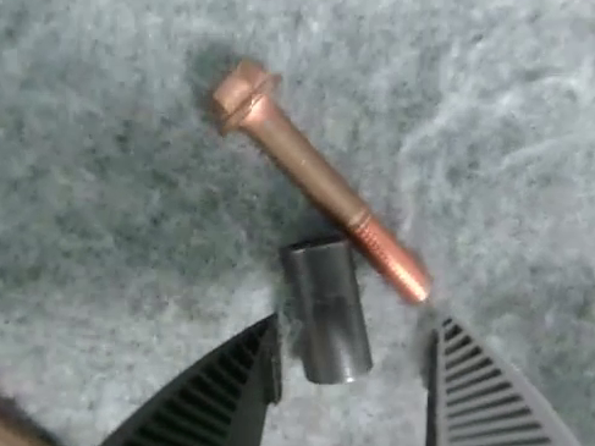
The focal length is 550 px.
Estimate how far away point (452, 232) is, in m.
0.149
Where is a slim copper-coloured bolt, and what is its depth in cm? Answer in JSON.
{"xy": [246, 106], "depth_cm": 12.9}
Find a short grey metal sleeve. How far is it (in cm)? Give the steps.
Location: (319, 265)
Edges: (314, 239), (341, 382)
Size in pixels = sqrt((341 - 314)^2 + (382 - 239)^2) = 146 px
Real size: about 3.5 cm
Distance from the camera = focal length * real size / size in pixels = 550 * 3.5 / 146 = 13.2 cm
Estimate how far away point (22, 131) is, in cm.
13.4
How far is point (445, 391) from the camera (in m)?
0.099
